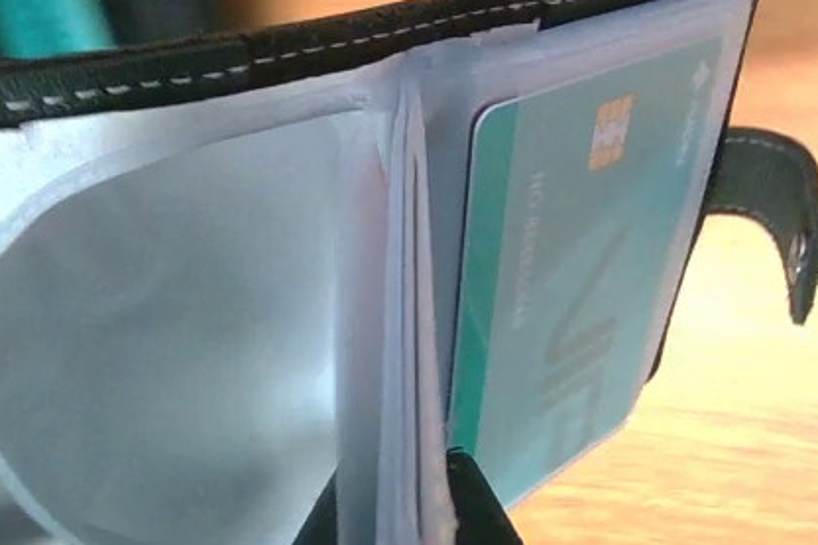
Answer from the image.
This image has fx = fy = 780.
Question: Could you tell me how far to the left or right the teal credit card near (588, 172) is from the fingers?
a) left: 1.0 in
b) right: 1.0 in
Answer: b) right: 1.0 in

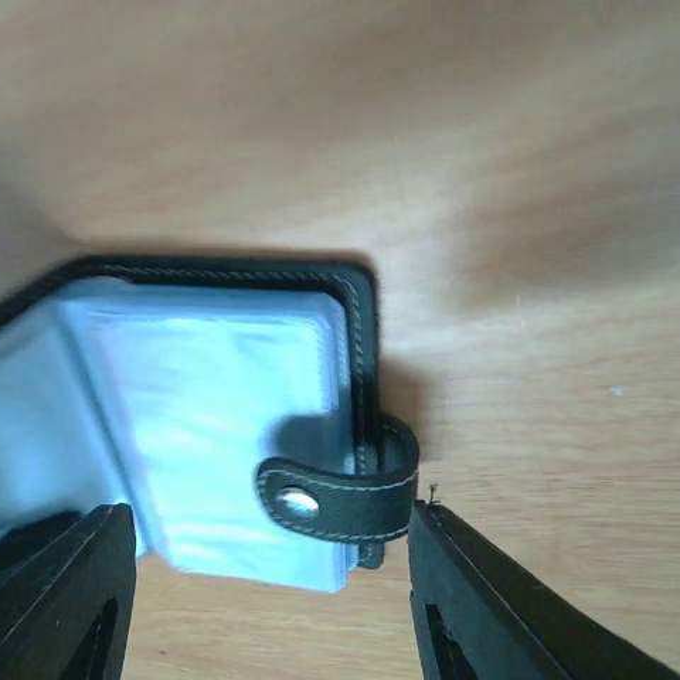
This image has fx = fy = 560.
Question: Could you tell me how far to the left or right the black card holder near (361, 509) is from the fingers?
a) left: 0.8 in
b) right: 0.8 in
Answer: b) right: 0.8 in

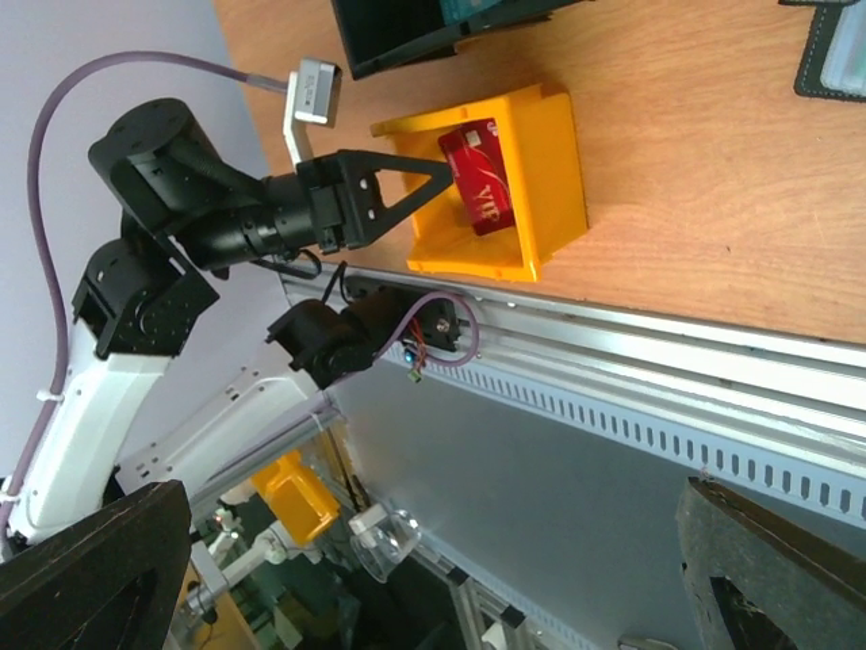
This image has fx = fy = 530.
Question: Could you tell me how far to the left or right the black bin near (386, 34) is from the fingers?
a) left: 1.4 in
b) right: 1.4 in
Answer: a) left: 1.4 in

